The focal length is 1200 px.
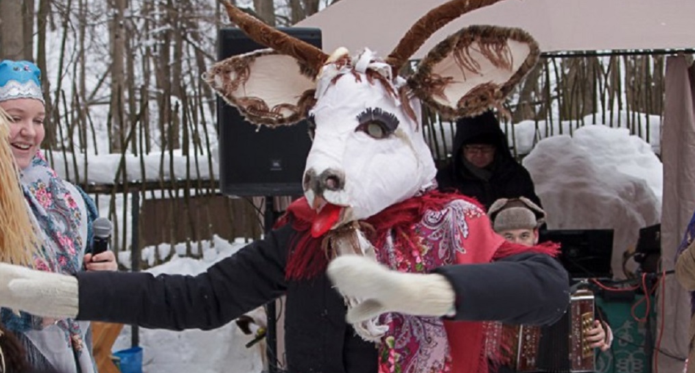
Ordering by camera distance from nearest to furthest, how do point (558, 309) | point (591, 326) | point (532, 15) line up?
point (558, 309), point (591, 326), point (532, 15)

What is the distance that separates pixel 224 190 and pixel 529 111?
5491 millimetres

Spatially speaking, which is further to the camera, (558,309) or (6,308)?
(6,308)

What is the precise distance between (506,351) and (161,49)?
1510cm

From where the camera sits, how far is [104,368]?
253 inches

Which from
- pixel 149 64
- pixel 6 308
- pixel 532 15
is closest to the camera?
pixel 6 308

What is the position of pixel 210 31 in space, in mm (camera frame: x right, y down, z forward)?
(-2211, -2504, 19551)

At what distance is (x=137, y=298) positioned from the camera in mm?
2338

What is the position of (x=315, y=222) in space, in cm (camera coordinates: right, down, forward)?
(-6, 7, 237)

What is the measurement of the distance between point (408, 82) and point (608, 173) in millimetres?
4820

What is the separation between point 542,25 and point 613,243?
56.2 inches

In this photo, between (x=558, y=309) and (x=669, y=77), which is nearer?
(x=558, y=309)

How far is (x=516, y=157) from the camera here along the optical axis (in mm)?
7700

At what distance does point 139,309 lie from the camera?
7.66 ft

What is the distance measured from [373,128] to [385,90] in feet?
0.33

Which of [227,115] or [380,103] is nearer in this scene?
[380,103]

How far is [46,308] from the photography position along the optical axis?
7.16ft

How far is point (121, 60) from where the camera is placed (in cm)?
1674

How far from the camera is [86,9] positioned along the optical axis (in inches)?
795

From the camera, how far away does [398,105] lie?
2.53 m

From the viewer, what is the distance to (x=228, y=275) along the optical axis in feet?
8.11

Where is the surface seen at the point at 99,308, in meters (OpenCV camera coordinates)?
(-0.47, 0.23, 2.27)

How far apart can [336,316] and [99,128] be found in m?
16.2
